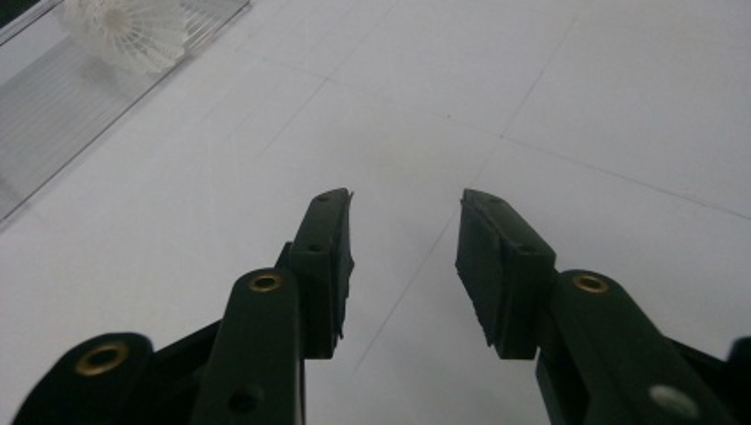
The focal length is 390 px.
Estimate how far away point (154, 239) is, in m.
0.215
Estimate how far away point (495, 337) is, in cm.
8.2
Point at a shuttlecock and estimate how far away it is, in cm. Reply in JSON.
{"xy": [124, 30], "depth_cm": 29.3}
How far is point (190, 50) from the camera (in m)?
0.301
